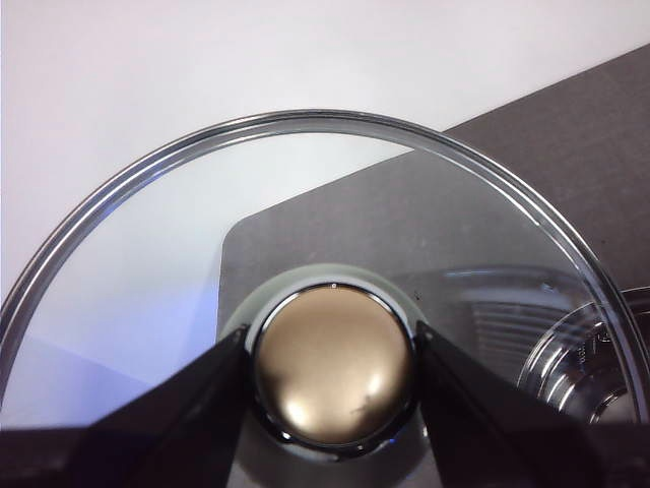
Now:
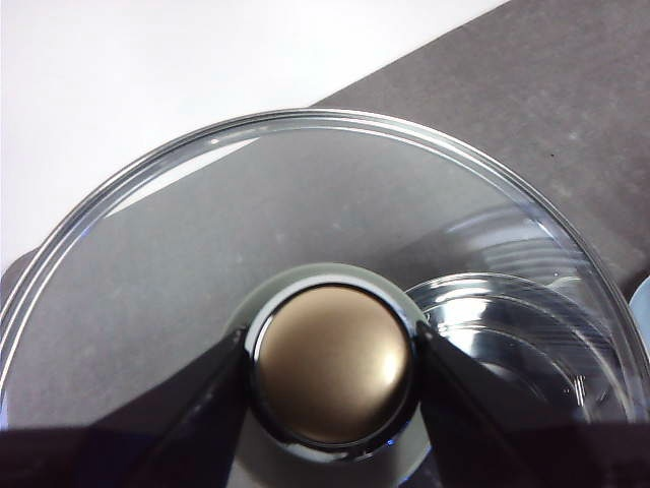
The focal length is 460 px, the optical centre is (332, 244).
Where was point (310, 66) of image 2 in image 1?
[525, 59]
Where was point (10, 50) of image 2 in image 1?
[265, 40]
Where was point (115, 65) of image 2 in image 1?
[343, 56]
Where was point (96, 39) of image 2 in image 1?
[333, 32]
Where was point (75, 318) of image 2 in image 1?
[276, 272]
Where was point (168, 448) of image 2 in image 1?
on the gripper
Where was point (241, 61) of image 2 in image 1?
[455, 53]
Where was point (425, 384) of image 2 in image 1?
on the gripper
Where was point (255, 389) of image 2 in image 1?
on the gripper
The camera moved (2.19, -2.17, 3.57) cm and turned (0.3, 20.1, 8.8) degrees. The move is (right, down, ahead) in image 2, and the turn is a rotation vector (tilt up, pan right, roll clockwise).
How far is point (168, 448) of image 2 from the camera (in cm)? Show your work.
In image 1: it moves with the camera, so can't triangulate
Estimated depth ≈ 7.7 cm
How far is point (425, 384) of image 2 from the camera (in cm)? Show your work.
In image 1: it moves with the camera, so can't triangulate
Estimated depth ≈ 11.4 cm
